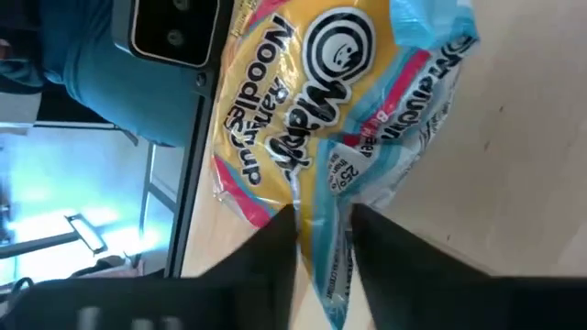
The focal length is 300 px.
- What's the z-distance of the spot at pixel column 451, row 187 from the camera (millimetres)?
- 109 mm from the camera.
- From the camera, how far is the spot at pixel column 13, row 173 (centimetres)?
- Close to 210.9 cm.
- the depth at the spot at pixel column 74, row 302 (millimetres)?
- The depth is 34 mm.
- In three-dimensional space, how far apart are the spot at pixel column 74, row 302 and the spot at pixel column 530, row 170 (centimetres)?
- Roughly 11.8 cm.
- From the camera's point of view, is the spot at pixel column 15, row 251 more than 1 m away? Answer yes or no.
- yes
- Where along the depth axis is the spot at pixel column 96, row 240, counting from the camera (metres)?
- Depth: 1.525 m.
